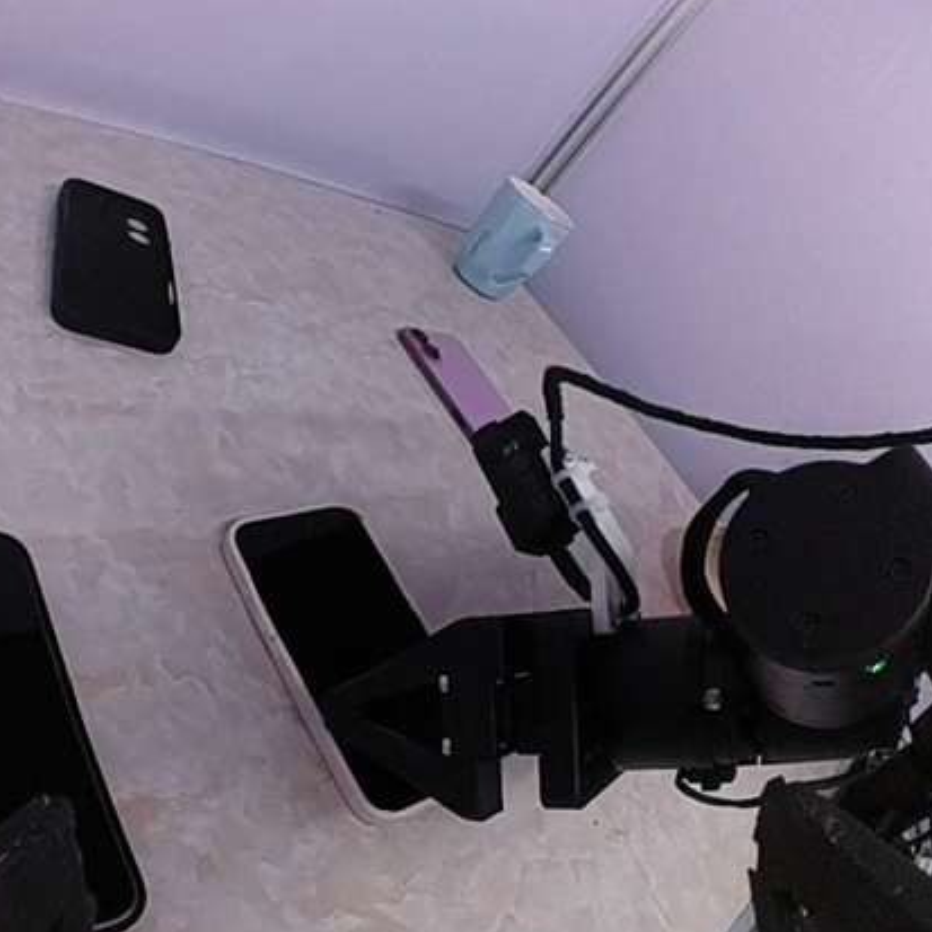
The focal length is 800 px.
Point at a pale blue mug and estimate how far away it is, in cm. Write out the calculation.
Pixel: (524, 224)
Opposite edges: (472, 288), (546, 197)
Span in pixels = √((546 - 472)² + (288 - 197)²) = 117 px
Actual span ≈ 11.9 cm
Depth = focal length · actual span / span in pixels = 800 · 11.9 / 117 = 81.4 cm
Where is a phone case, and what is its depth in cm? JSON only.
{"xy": [443, 359], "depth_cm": 62.2}
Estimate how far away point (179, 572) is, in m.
0.330
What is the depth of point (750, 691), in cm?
23.0
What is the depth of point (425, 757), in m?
0.260
